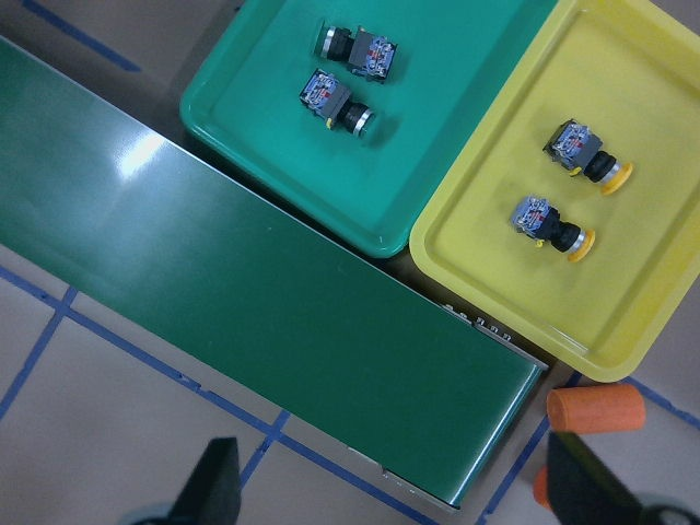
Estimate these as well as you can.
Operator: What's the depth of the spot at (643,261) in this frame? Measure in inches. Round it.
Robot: roughly 21 in
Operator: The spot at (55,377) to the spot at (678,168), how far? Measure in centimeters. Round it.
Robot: roughly 68 cm
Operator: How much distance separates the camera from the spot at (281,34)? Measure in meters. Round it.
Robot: roughly 0.50 m
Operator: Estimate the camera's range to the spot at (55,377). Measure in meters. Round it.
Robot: roughly 0.51 m
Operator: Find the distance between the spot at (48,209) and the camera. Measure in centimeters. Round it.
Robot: roughly 44 cm
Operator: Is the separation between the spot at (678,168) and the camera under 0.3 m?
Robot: no
